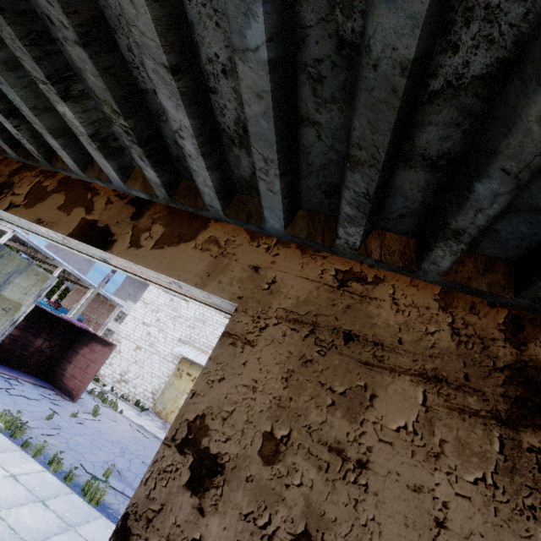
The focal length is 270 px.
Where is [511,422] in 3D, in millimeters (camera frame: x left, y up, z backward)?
(-1181, -743, -1324)

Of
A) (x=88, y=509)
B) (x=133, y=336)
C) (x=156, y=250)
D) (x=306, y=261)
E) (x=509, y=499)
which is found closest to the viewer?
(x=509, y=499)

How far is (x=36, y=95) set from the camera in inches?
81.4

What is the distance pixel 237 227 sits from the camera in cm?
216

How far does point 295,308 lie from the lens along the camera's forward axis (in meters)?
1.75

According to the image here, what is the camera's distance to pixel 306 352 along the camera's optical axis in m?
1.60

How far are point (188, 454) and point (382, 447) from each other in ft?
3.21

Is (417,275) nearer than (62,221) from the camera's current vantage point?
Yes

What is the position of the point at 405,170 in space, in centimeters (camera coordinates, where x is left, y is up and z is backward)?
(-68, 51, -137)

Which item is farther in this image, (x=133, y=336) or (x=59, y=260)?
(x=59, y=260)

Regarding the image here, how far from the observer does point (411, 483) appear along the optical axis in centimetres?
125

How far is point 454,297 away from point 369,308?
0.52 m

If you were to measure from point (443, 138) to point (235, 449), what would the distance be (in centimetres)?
177

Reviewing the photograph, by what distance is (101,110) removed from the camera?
1.98 m

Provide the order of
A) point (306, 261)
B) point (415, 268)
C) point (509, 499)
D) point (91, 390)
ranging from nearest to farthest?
point (509, 499) < point (415, 268) < point (306, 261) < point (91, 390)

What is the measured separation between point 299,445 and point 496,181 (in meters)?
1.47

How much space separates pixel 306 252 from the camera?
1.97 m

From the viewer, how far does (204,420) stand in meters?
1.47

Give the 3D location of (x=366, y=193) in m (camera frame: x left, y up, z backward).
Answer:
(-0.49, 0.39, -1.38)

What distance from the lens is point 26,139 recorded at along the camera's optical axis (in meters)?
2.53

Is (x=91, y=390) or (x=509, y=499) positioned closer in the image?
(x=509, y=499)

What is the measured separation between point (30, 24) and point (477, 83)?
2.30 meters

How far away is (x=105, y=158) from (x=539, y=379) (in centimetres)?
321
